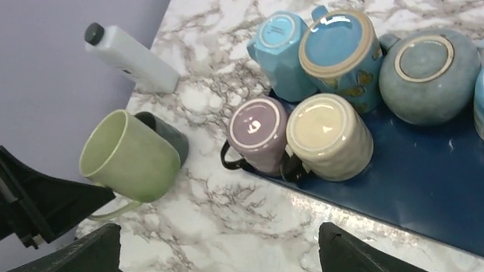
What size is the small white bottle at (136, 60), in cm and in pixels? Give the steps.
Actual span ≈ 18.4 cm
Endpoints: (86, 28), (175, 86)
Span in the image = √((175 − 86)² + (86 − 28)²) = 106 px
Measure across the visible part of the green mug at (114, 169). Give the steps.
Actual span ≈ 10.6 cm
Endpoints: (84, 146), (154, 200)
Span in the image = √((154 − 84)² + (200 − 146)²) = 88 px
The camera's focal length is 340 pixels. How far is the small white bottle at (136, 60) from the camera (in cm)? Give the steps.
Depth = focal length × actual span / span in the image = 340 × 18.4 / 106 = 59.0 cm
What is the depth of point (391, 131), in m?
0.43
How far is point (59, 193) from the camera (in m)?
0.34
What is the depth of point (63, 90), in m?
0.69
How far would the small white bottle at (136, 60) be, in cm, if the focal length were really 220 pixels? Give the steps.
Depth = focal length × actual span / span in the image = 220 × 18.4 / 106 = 38.2 cm
